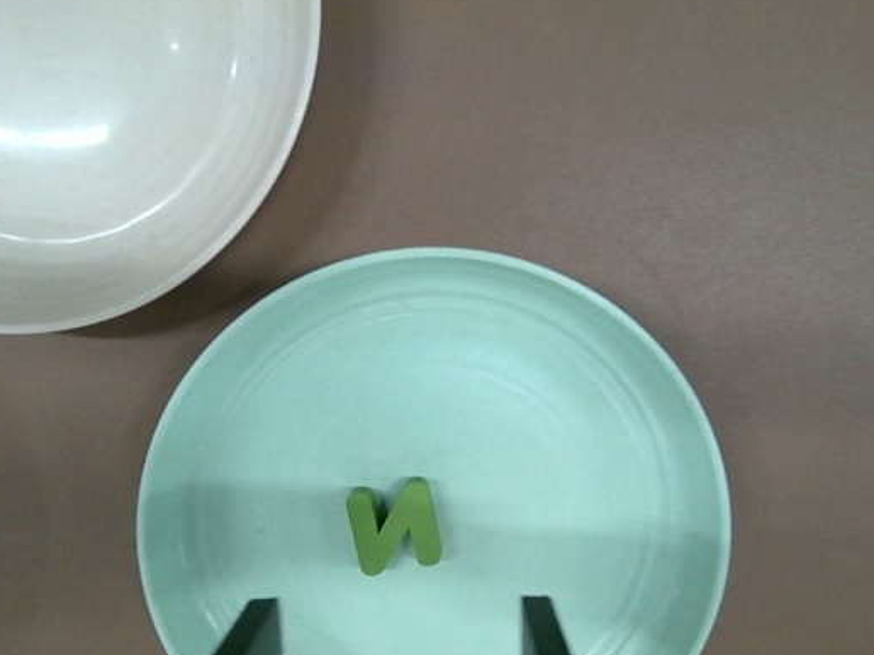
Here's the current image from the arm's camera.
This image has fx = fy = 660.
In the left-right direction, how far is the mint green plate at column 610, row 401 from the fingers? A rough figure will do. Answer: Right by 7 centimetres.
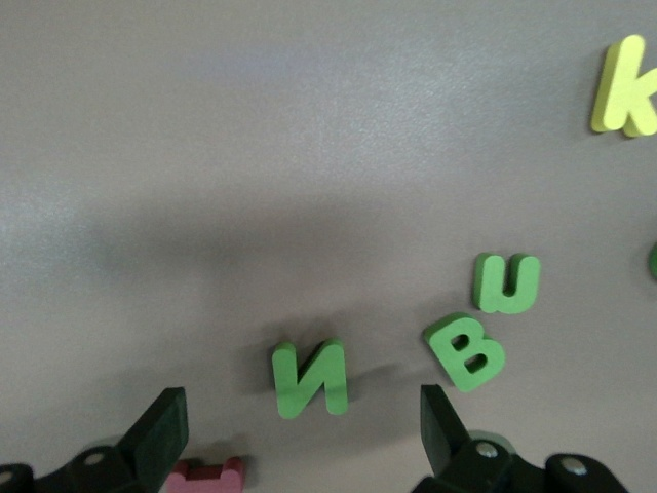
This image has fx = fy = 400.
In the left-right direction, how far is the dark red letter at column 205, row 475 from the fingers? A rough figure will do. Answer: Left by 4 centimetres.
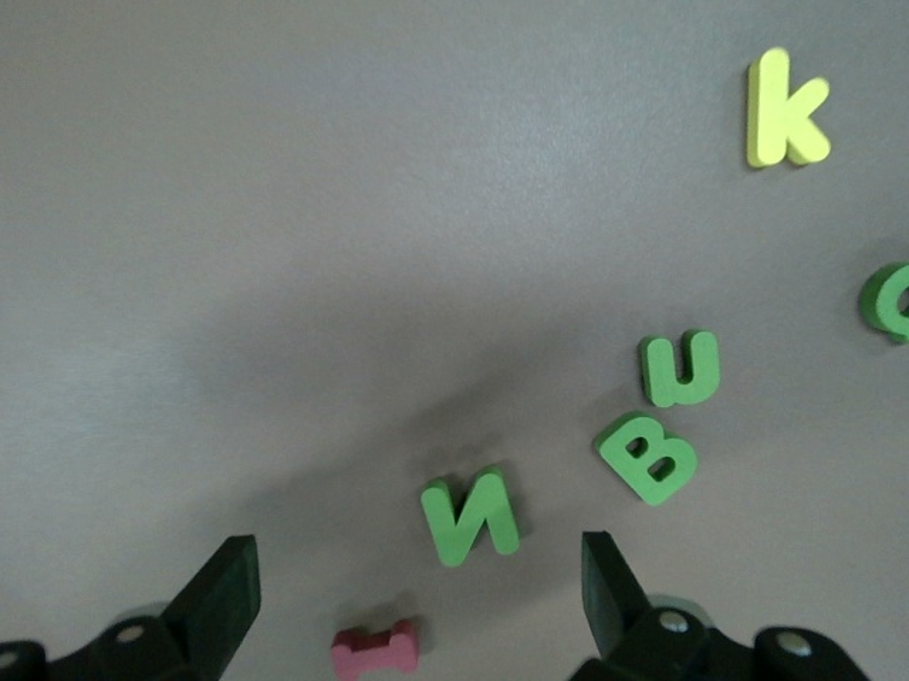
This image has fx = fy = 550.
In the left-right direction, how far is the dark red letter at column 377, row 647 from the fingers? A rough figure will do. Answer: Left by 2 centimetres.
